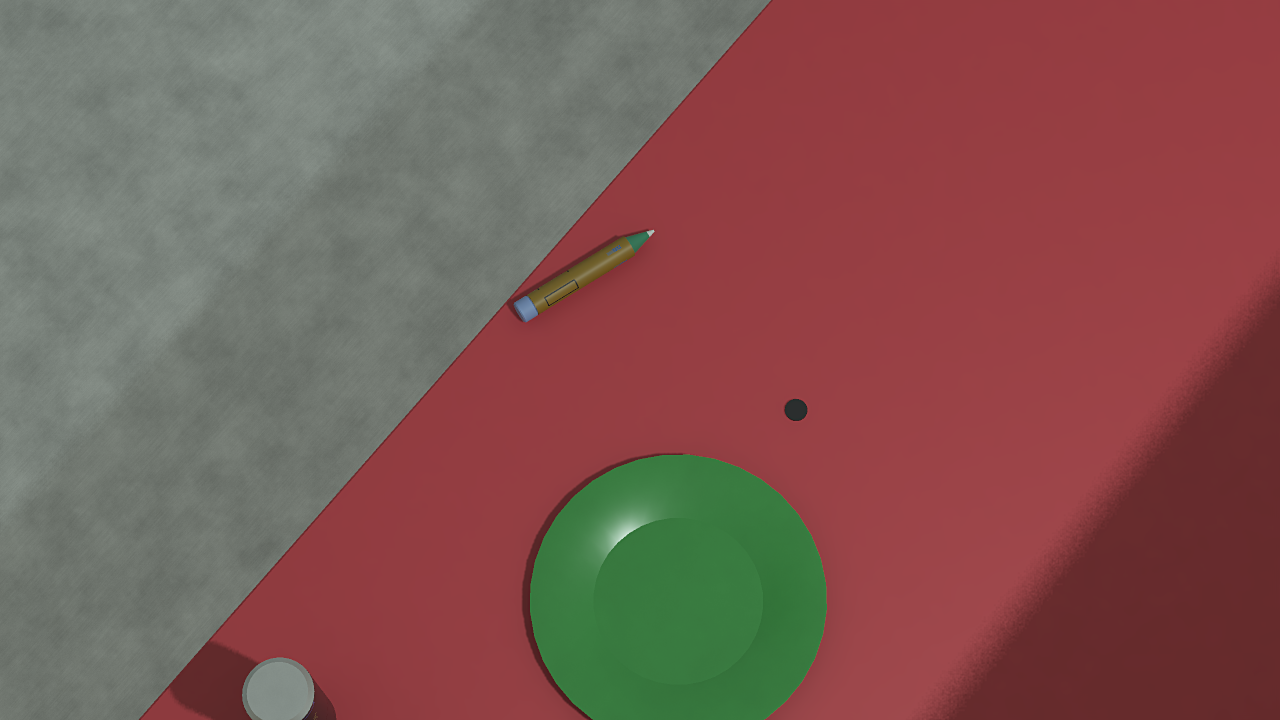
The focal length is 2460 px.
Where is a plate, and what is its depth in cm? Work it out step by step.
Position in the image: (678, 594)
Opposite edges: (530, 587), (825, 587)
Size in pixels = 825 − 530 = 295 px
Actual size ≈ 23.3 cm
Distance from the camera = focal length × actual size / size in pixels = 2460 × 23.3 / 295 = 194.3 cm
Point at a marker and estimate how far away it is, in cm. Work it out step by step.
Position in the image: (580, 275)
Opposite edges: (518, 313), (653, 230)
Size in pixels = √((653 − 518)² + (313 − 230)²) = 158 px
Actual size ≈ 13.2 cm
Distance from the camera = focal length × actual size / size in pixels = 2460 × 13.2 / 158 = 205.5 cm
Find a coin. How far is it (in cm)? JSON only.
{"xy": [796, 410], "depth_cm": 200.0}
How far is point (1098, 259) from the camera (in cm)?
203.8
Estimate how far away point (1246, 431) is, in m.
1.992
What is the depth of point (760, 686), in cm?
192.2
